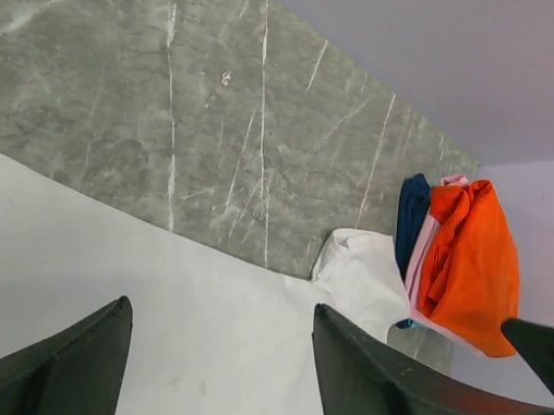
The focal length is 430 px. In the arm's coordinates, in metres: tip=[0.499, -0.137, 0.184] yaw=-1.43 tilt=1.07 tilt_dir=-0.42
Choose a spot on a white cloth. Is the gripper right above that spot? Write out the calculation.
White cloth: pixel (3, 255)
Spot straight below the gripper: (46, 277)
Error right in the picture ≈ -0.025 m
Error up in the picture ≈ 0.014 m
Picture right, in the arm's axes = (cos(yaw), sin(yaw)) = (cos(-1.43), sin(-1.43)) = (0.140, -0.990)
Picture up, in the arm's axes = (-sin(yaw), cos(yaw)) = (0.990, 0.140)
Move = error right * picture right + error up * picture up = -0.025 * (0.140, -0.990) + 0.014 * (0.990, 0.140) = (0.010, 0.027) m
Goal = tip + move = (0.499, -0.137) + (0.010, 0.027) = (0.509, -0.110) m
Distance to move = sqrt(0.010^2 + 0.027^2) = 0.029 m
Lined up (within 0.02 m)? 0.029 >= 0.02, so no
